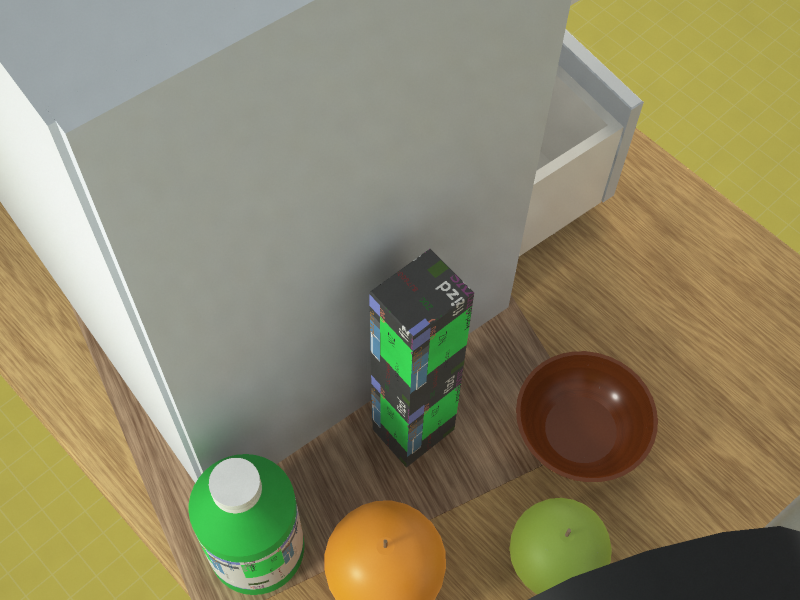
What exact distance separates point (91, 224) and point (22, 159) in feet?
0.37

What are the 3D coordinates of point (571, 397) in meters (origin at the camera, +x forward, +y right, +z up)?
(0.830, 0.127, -0.072)

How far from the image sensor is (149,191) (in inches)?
18.65

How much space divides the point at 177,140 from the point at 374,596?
1.163ft

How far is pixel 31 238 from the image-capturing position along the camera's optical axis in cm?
83.8

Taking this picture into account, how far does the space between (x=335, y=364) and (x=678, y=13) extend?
1.63 m

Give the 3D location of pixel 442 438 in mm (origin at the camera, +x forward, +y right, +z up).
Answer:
(815, 31, -101)

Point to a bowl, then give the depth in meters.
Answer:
[587, 416], 0.823 meters

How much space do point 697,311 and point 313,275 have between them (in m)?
0.37

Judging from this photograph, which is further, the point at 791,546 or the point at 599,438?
the point at 599,438

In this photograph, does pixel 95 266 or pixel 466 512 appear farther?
pixel 466 512

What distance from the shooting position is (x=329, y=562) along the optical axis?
28.29 inches

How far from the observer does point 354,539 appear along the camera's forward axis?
710 mm

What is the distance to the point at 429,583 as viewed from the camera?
70.9cm

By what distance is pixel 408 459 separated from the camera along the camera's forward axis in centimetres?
79.4

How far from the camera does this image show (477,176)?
2.177ft

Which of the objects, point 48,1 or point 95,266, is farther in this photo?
point 95,266

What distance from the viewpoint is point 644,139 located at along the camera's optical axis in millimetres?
952
